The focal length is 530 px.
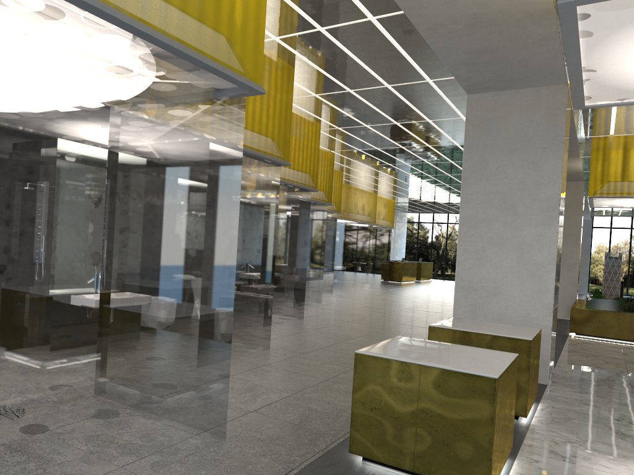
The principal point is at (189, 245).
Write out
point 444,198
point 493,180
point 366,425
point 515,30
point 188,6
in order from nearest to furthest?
point 188,6 < point 366,425 < point 515,30 < point 493,180 < point 444,198

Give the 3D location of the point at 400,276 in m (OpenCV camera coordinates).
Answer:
(15.41, 2.27, 38.37)

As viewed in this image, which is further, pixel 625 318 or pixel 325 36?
pixel 625 318

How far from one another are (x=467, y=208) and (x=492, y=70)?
2636 millimetres

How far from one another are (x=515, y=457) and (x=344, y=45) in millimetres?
7116

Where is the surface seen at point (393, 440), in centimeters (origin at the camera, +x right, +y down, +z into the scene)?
(200, 191, 518)

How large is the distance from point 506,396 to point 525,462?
1147mm

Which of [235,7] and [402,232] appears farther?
[402,232]

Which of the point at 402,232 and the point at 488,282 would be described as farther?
the point at 402,232

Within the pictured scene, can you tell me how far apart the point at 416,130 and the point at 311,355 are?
8856mm

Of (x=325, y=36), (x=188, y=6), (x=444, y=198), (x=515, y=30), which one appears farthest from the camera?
(x=444, y=198)

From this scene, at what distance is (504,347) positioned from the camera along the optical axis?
719 cm

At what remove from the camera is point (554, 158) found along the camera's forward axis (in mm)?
9449

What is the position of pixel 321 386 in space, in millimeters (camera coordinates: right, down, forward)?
(2097, 2229, 8363)

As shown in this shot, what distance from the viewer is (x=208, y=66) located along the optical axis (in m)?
5.05

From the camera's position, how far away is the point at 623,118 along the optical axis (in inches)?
522

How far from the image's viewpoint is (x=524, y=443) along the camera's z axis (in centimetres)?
634

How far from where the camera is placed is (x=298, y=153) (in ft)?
48.5

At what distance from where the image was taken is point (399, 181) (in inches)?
1087

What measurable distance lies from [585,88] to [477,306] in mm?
5268

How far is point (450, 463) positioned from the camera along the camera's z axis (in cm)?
486

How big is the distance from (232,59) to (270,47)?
5.04m

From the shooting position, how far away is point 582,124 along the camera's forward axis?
14072mm
